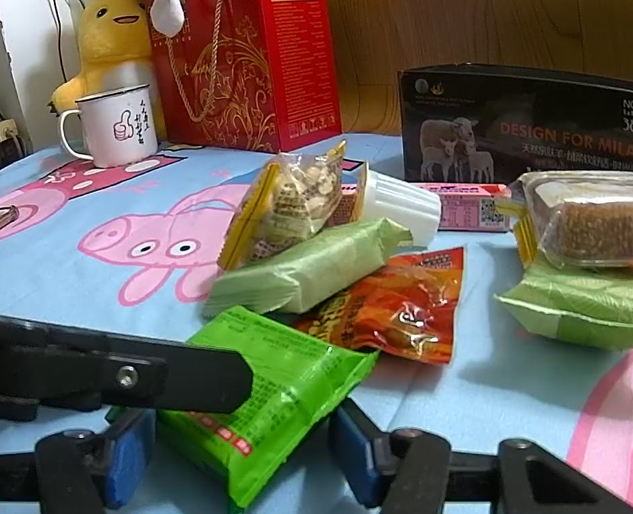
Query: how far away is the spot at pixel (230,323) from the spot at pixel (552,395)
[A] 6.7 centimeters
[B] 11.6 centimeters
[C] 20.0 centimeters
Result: [B] 11.6 centimeters
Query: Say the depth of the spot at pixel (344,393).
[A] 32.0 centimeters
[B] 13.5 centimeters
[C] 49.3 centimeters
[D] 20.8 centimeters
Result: [B] 13.5 centimeters
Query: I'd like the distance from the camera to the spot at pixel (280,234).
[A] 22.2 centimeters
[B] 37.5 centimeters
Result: [A] 22.2 centimeters
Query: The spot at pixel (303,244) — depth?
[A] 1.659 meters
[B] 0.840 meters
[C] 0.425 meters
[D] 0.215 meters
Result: [D] 0.215 meters
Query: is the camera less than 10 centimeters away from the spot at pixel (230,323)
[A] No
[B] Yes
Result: [A] No
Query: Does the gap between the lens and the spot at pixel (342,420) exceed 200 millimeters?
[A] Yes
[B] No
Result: [B] No
